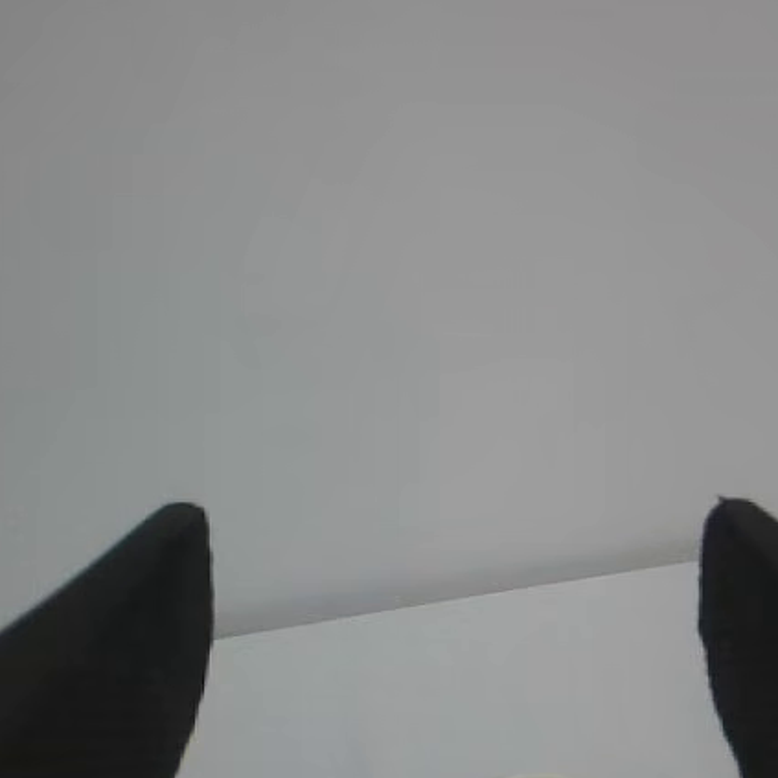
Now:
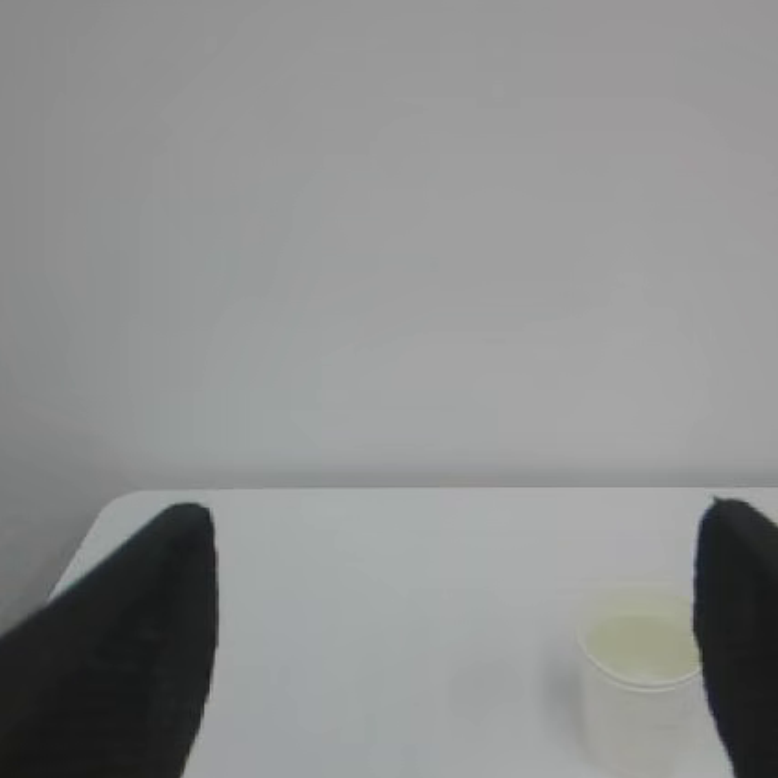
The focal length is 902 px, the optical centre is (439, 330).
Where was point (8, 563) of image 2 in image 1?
out of view
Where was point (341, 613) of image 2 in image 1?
out of view
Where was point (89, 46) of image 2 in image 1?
out of view
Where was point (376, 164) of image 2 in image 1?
[112, 235]
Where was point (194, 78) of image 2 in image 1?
out of view
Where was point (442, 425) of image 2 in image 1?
[251, 562]
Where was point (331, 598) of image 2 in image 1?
out of view
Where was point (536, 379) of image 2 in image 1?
[364, 487]
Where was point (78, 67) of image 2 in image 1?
out of view
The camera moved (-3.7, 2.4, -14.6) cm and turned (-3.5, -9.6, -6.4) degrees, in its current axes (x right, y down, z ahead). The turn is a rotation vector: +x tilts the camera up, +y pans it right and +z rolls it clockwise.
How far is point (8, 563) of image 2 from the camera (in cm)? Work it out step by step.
In image 1: out of view, so can't triangulate
Depth: about 81.6 cm
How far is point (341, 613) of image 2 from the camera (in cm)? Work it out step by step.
In image 1: out of view, so can't triangulate
Depth: about 60.6 cm
